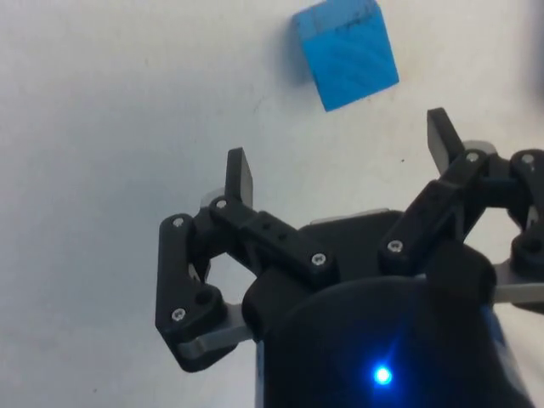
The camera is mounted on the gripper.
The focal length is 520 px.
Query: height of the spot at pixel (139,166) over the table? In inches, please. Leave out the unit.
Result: 0.0
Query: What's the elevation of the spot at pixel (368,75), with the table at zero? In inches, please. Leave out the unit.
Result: 2.1
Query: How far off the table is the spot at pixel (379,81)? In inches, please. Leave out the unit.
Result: 2.2
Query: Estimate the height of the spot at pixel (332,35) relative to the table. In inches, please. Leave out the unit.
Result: 2.0
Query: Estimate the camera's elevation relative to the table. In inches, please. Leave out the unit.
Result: 13.8
